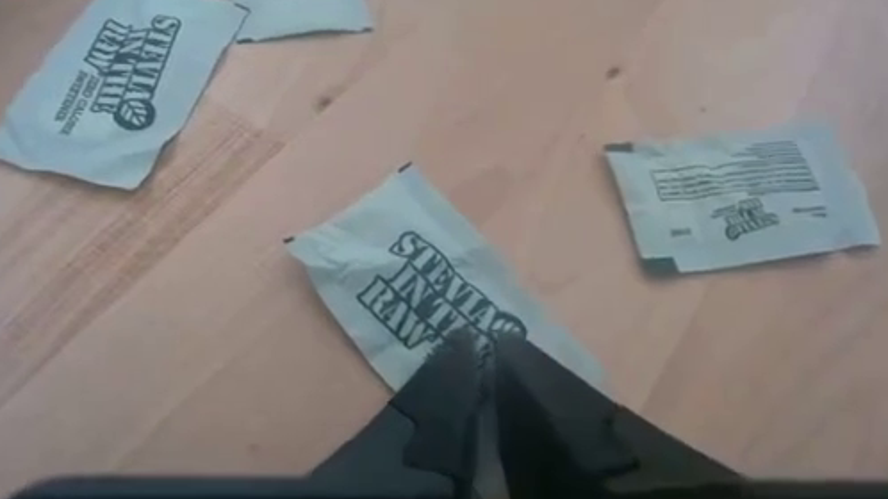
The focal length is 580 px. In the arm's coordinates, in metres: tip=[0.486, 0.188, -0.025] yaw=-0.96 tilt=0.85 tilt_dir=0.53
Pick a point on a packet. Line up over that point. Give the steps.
Packet: at (409, 289)
Spot straight below the gripper: (483, 376)
Gap right in the image: about -0.016 m
Gap up in the image: about 0.005 m
Image right, in the arm's axes = (cos(yaw), sin(yaw)) = (cos(-0.96), sin(-0.96)) = (0.574, -0.819)
Image up, in the arm's axes = (-sin(yaw), cos(yaw)) = (0.819, 0.574)
Move = gap right * image right + gap up * image up = -0.016 * (0.574, -0.819) + 0.005 * (0.819, 0.574) = (-0.005, 0.016) m
New position = tip + move = (0.486, 0.188) + (-0.005, 0.016) = (0.481, 0.204) m
Distance to move = sqrt((-0.005)^2 + 0.016^2) = 0.017 m
Lined up before moving (within 0.02 m)? 0.017 < 0.02, so yes
